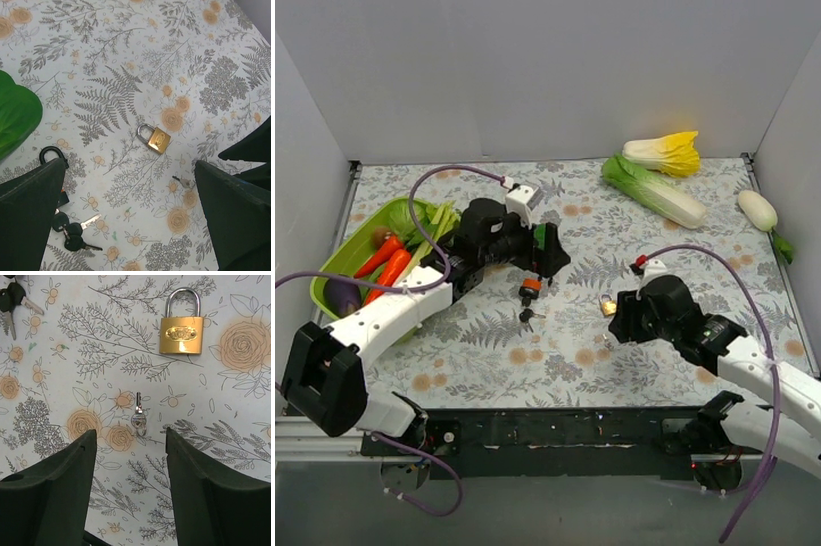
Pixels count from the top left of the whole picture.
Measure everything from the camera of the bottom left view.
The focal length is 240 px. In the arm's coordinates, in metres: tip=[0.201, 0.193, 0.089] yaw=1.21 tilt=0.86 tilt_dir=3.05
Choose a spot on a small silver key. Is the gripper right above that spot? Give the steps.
Small silver key: pixel (138, 419)
Spot straight below the gripper: (157, 420)
Error right in the picture ≈ -0.018 m
Error up in the picture ≈ 0.001 m
Picture right, in the arm's axes = (cos(yaw), sin(yaw)) = (cos(1.21), sin(1.21)) = (0.353, 0.936)
Picture up, in the arm's axes = (-sin(yaw), cos(yaw)) = (-0.936, 0.353)
Move = error right · picture right + error up · picture up = -0.018 · (0.353, 0.936) + 0.001 · (-0.936, 0.353) = (-0.007, -0.016) m
Goal = tip + move = (0.201, 0.193) + (-0.007, -0.016) = (0.194, 0.177) m
Length of the move = √((-0.007)² + (-0.016)²) = 0.017 m
Lined up (within 0.02 m)? 0.017 < 0.02, so yes
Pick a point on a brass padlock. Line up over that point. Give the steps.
Brass padlock: pixel (180, 333)
Spot straight below the gripper: (157, 420)
Error right in the picture ≈ 0.023 m
Error up in the picture ≈ 0.077 m
Picture right, in the arm's axes = (cos(yaw), sin(yaw)) = (cos(1.21), sin(1.21)) = (0.353, 0.936)
Picture up, in the arm's axes = (-sin(yaw), cos(yaw)) = (-0.936, 0.353)
Move = error right · picture right + error up · picture up = 0.023 · (0.353, 0.936) + 0.077 · (-0.936, 0.353) = (-0.064, 0.049) m
Goal = tip + move = (0.201, 0.193) + (-0.064, 0.049) = (0.137, 0.242) m
Length of the move = √((-0.064)² + 0.049²) = 0.081 m
Already lined up (within 0.02 m)? 0.081 ≥ 0.02, so no
